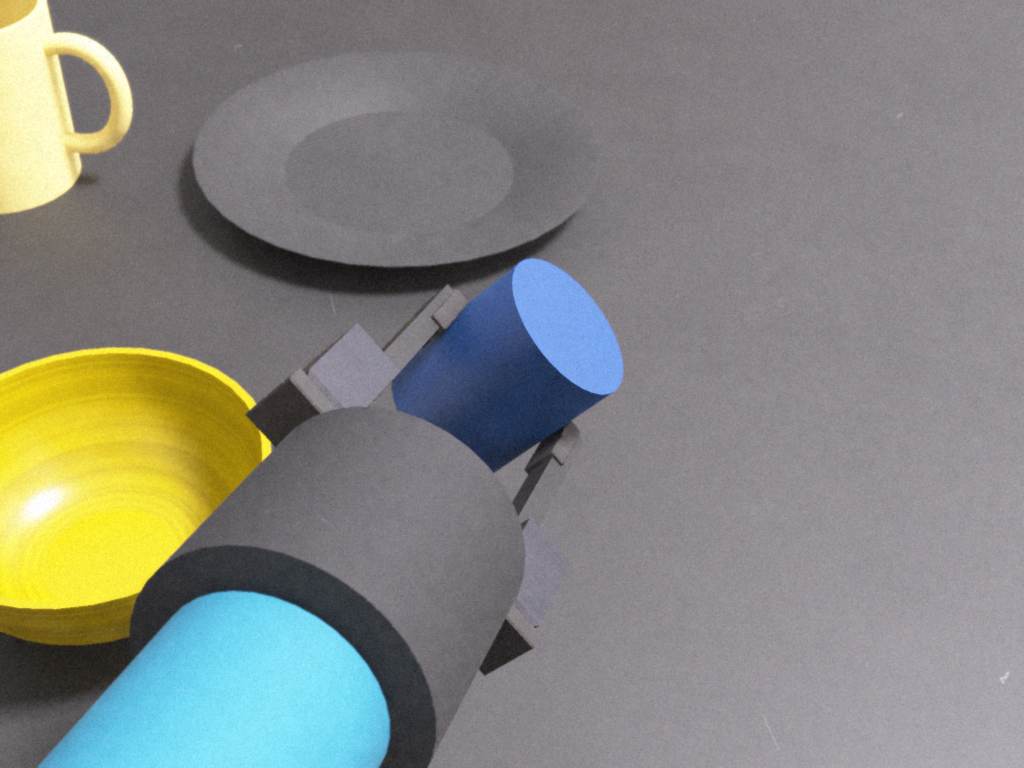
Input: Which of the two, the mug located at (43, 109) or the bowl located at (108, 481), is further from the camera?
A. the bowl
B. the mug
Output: B.
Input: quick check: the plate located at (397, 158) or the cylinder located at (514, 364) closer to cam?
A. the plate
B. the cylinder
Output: B.
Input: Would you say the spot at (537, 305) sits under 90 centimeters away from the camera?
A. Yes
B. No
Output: A.
